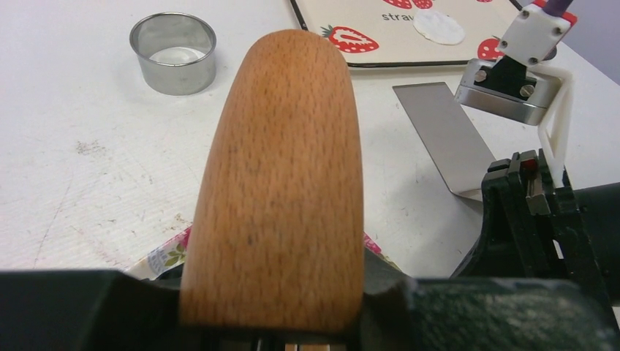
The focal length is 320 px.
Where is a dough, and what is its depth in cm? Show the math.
Pixel: (436, 25)
Opposite edges: (414, 15), (462, 39)
Apparent size = √((462 − 414)² + (39 − 15)²) = 54 px
True size ≈ 7.1 cm
Distance from the camera = focal length × true size / apparent size = 320 × 7.1 / 54 = 42.1 cm
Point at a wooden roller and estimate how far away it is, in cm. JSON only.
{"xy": [274, 270], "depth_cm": 5.6}
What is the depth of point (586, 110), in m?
0.395
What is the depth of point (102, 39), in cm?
30.0
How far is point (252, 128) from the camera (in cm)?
6.8
